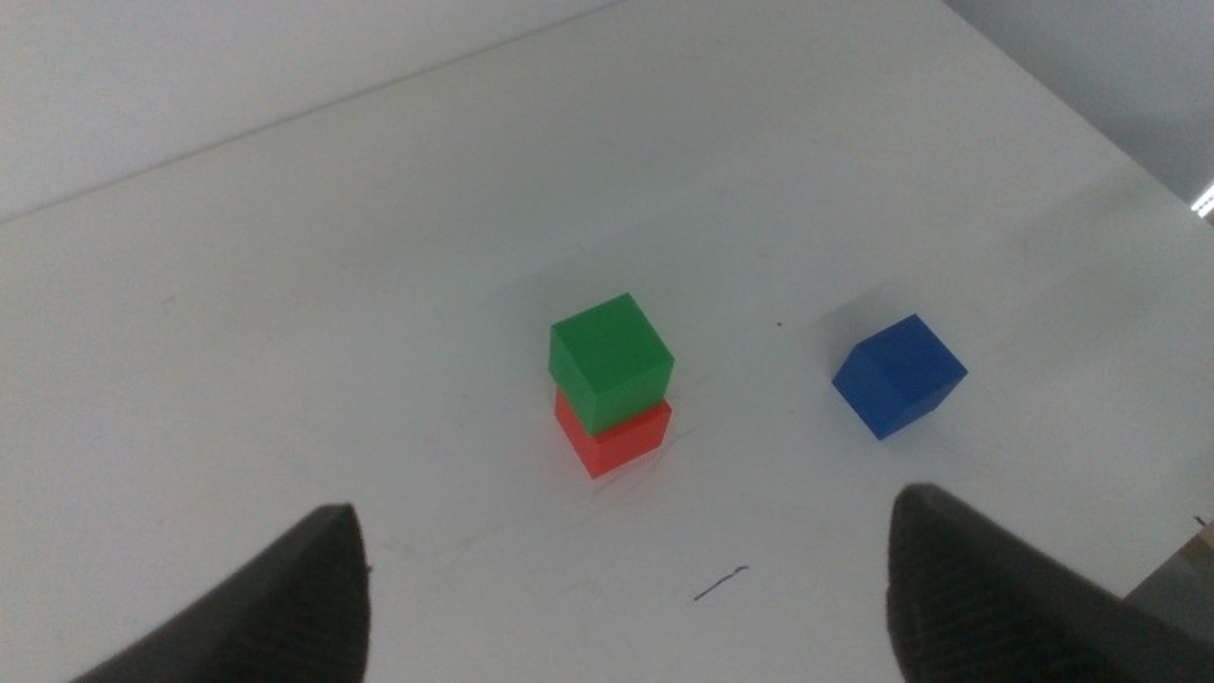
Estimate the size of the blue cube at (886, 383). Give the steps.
Real span ≈ 6.7 cm
Opposite edges: (856, 409), (940, 340)
Apparent span = √((940 − 856)² + (409 − 340)²) = 109 px
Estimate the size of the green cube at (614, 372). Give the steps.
Real span ≈ 6.5 cm
Opposite edges: (585, 311), (635, 414)
Apparent span = √((635 − 585)² + (414 − 311)²) = 114 px
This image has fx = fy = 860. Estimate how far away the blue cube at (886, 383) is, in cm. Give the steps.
Distance from the camera = focal length × real span / apparent span = 860 × 6.7 / 109 = 52.9 cm
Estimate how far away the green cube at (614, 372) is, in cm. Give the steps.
Distance from the camera = focal length × real span / apparent span = 860 × 6.5 / 114 = 49.0 cm
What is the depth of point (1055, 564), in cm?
9.3
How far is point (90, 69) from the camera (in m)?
0.54
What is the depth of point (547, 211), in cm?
64.5
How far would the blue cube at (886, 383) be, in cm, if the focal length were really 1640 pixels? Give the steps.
Distance from the camera = focal length × real span / apparent span = 1640 × 6.7 / 109 = 100.8 cm
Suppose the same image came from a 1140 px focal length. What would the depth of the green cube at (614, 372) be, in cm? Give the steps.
Distance from the camera = focal length × real span / apparent span = 1140 × 6.5 / 114 = 65.0 cm
